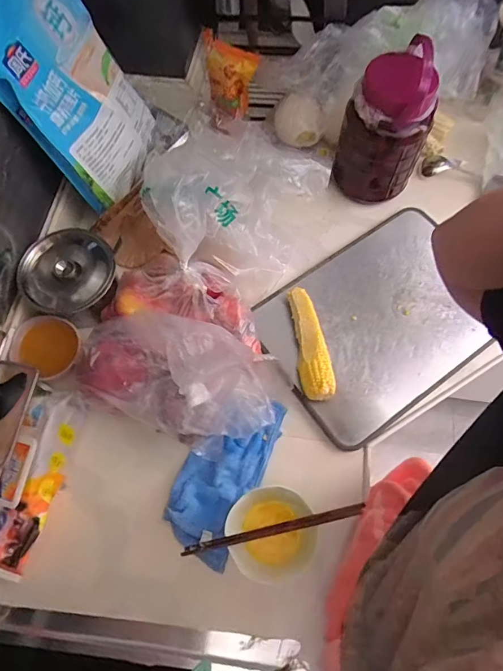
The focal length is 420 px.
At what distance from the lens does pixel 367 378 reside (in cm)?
67.9

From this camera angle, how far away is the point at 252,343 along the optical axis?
0.678 m

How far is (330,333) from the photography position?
71.9cm

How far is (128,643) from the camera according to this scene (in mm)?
572

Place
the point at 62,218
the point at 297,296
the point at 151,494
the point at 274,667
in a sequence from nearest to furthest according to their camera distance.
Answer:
the point at 274,667, the point at 151,494, the point at 297,296, the point at 62,218

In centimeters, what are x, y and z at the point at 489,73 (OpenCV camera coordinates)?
(43.9, -48.3, 77.4)

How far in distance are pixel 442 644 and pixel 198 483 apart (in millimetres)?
415

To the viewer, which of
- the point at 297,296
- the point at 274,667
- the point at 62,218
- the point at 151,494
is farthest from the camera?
the point at 62,218

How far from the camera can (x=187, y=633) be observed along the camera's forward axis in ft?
1.904

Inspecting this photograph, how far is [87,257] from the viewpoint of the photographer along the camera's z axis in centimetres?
69.7

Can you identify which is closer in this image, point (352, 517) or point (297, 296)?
point (352, 517)

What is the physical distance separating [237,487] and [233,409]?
132 millimetres

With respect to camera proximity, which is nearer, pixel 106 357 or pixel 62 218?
pixel 106 357

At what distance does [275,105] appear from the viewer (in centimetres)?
86.3

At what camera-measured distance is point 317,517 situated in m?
0.569

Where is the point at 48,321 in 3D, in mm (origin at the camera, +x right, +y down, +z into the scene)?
(-340, -24, 709)

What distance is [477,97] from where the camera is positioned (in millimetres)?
832

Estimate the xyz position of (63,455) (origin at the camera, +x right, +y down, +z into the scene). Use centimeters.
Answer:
(-28.3, 18.0, 63.7)

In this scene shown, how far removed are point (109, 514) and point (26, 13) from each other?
2.478 ft

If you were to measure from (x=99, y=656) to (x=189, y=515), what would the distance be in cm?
20.4

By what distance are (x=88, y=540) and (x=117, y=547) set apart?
0.149ft

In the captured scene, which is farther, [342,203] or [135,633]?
[342,203]

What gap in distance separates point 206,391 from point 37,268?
35.4 cm
